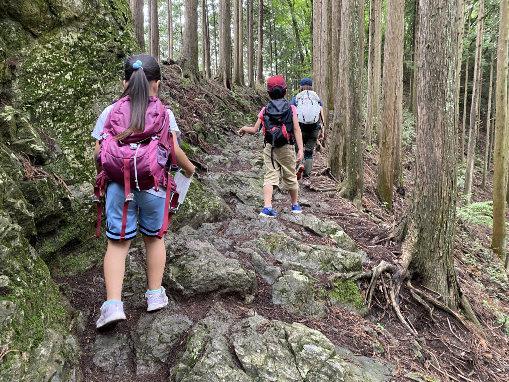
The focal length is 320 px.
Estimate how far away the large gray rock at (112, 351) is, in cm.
227.5
